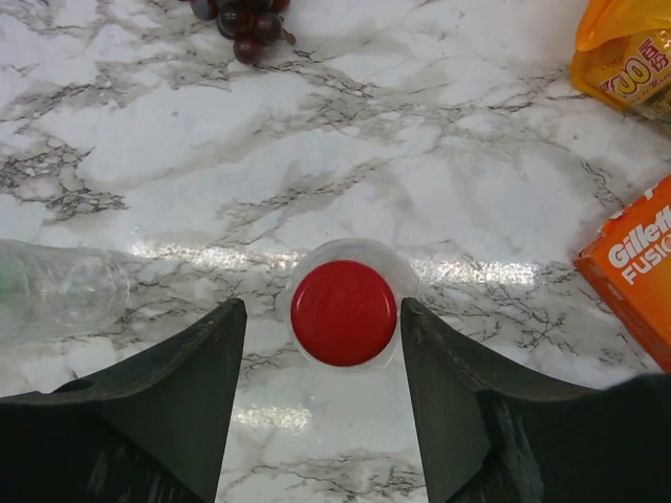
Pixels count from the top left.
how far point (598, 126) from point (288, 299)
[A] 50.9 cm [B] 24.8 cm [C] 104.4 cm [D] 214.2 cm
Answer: [B] 24.8 cm
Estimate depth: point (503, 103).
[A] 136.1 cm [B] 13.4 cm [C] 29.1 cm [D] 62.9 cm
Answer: [C] 29.1 cm
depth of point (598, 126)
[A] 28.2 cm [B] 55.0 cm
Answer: [A] 28.2 cm
